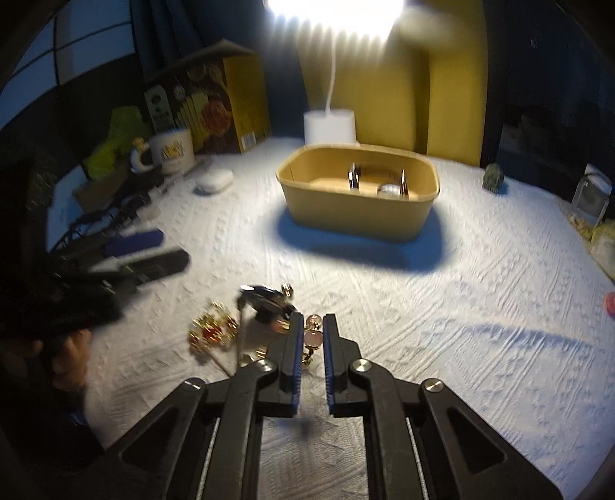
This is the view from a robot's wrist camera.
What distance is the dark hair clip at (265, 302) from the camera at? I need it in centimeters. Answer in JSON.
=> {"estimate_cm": 15.6}
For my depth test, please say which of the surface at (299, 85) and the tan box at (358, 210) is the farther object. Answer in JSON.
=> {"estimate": "surface at (299, 85)"}
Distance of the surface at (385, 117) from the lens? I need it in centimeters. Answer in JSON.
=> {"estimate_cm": 36.6}
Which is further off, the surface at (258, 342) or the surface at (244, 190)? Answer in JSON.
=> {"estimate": "surface at (244, 190)"}
